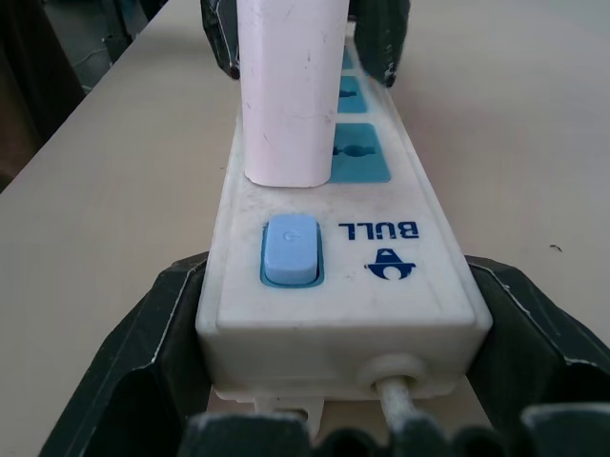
Q1. Determine the physical width of the blue switch. Use mm. Return JSON.
A1. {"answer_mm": 12}

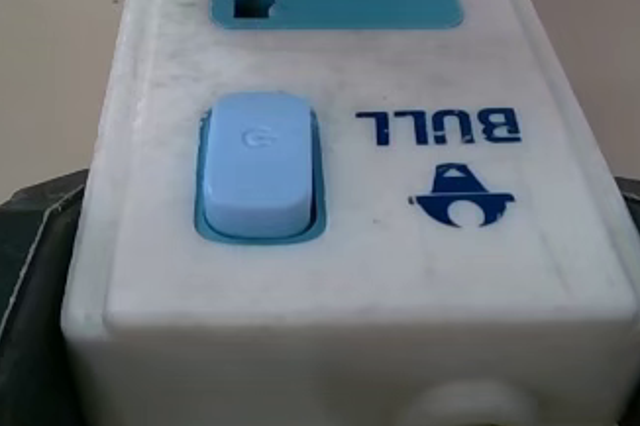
Q2. Determine the physical width of the switch. Use mm. Return JSON.
A2. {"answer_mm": 11}

